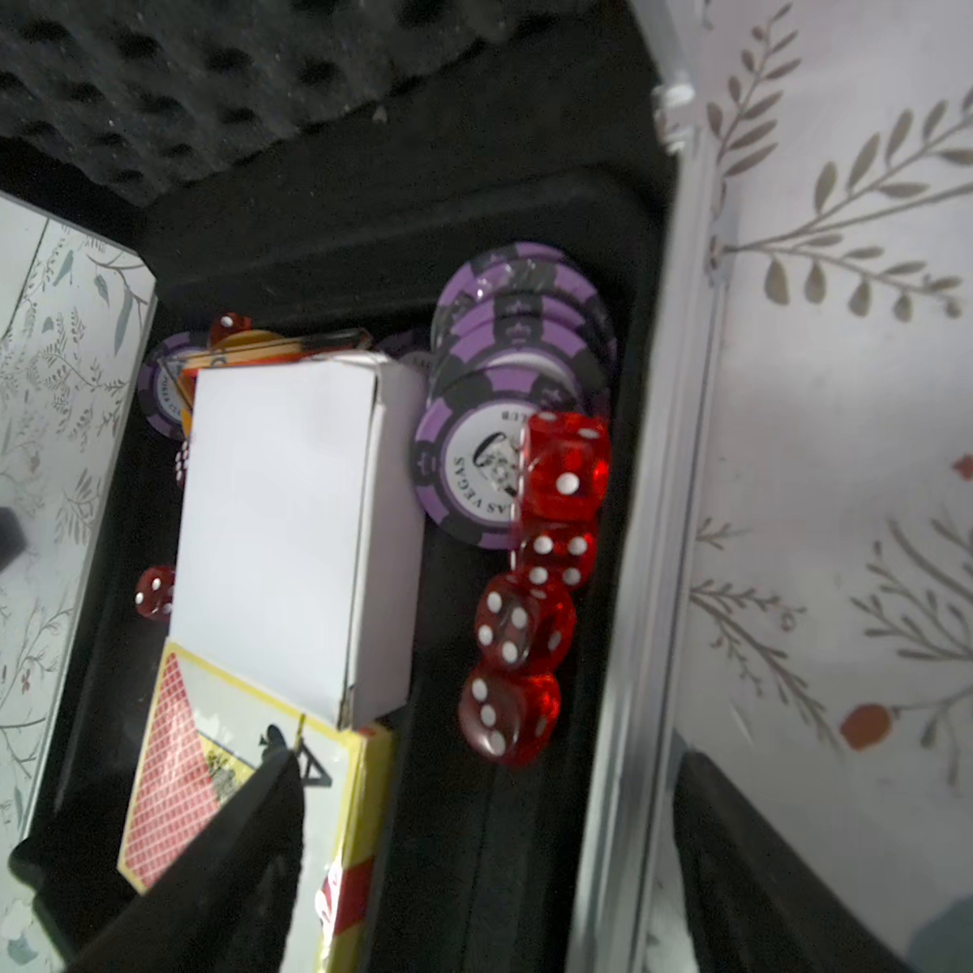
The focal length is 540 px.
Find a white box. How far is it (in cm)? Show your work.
Position in the image: (302, 515)
Edges: (285, 701), (318, 359)
Size in pixels = sqrt((318 - 285)^2 + (701 - 359)^2) = 344 px
Actual size: about 7.9 cm
Depth = focal length * actual size / size in pixels = 540 * 7.9 / 344 = 12.4 cm
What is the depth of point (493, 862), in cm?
12.3
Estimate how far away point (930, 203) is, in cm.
10.4
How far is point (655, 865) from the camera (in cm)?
10.8
